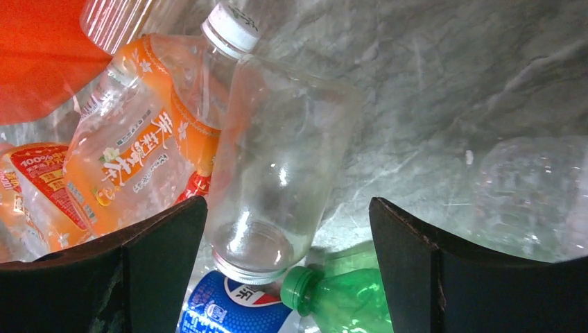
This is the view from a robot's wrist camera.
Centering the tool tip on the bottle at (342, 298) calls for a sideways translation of 3 cm right.
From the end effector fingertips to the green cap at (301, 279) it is 8 cm.
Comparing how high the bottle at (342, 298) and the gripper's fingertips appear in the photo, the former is lower.
